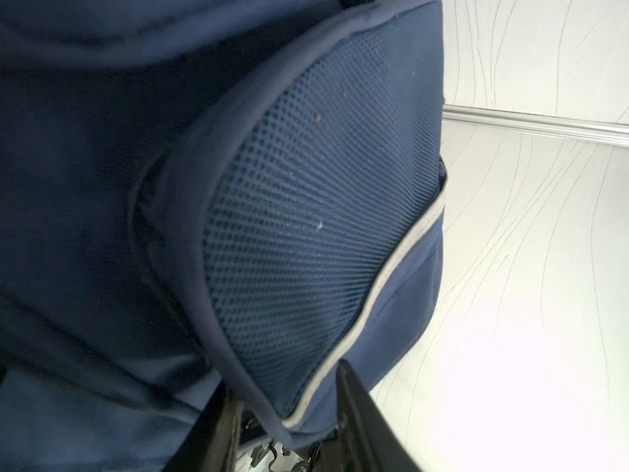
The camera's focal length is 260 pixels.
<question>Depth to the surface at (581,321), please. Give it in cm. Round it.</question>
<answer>~61 centimeters</answer>
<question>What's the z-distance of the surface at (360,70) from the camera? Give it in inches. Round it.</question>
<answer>~3 inches</answer>
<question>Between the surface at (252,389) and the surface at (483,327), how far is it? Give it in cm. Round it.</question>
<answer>~74 centimeters</answer>
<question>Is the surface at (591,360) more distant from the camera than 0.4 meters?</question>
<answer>Yes</answer>
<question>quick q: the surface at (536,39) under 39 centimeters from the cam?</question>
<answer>No</answer>
